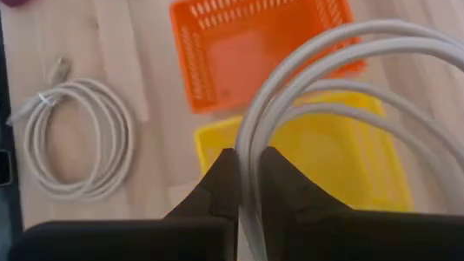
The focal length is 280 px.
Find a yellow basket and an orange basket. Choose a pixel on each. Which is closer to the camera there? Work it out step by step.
Yellow basket: pixel (340, 150), depth ≈ 27.1 cm
Orange basket: pixel (243, 23), depth ≈ 30.9 cm
Depths: 27.1 < 30.9
Answer: yellow basket
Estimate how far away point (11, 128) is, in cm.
36.8
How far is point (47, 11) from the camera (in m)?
0.38
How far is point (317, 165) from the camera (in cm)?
27.4
